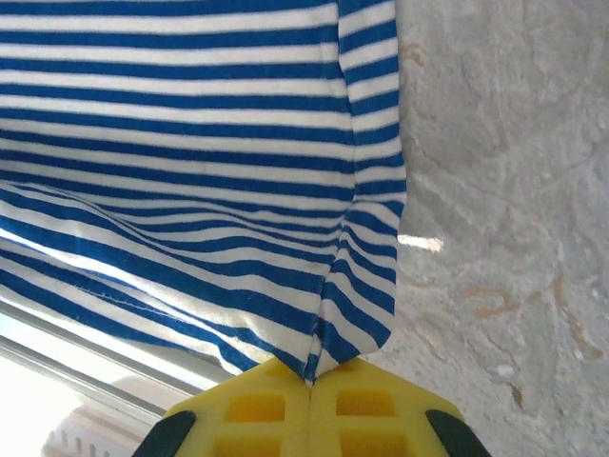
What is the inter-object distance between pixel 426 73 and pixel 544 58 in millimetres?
30

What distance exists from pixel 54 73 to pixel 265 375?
5.33 inches

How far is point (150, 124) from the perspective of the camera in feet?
0.437

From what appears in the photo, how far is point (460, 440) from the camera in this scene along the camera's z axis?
5.5 centimetres

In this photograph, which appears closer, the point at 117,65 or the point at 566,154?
the point at 566,154

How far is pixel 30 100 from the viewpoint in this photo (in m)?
0.143

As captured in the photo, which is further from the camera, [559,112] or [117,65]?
[117,65]

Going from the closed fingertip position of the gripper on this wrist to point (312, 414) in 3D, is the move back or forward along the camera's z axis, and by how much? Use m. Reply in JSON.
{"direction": "back", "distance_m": 0.031}

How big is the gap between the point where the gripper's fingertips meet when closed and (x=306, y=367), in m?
0.015

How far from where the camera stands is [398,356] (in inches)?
5.87

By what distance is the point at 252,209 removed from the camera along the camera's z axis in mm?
133

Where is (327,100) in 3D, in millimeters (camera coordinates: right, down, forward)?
(7, -40, 115)

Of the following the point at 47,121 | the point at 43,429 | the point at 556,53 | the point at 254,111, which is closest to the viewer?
the point at 556,53

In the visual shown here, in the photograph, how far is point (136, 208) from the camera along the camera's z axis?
0.143 meters

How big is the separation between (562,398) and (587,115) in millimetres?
102

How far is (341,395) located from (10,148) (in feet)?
0.549

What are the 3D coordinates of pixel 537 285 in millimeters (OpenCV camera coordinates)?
(77, 19, 122)

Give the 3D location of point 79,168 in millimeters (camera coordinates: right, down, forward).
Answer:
(-91, -24, 148)

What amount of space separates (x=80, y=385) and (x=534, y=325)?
23.9 cm

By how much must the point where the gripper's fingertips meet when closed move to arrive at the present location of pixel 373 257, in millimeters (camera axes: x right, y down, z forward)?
(20, -27, 23)

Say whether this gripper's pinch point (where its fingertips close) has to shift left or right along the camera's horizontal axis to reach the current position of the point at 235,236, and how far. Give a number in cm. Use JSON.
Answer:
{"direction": "left", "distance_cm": 2.5}

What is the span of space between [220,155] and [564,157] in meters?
0.107

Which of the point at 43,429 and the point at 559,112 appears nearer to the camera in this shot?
the point at 559,112

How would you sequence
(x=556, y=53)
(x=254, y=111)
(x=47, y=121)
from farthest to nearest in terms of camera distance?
1. (x=47, y=121)
2. (x=254, y=111)
3. (x=556, y=53)

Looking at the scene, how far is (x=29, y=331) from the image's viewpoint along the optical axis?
213mm

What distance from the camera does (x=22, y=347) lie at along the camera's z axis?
22.1cm

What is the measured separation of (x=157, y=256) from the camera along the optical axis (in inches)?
4.79
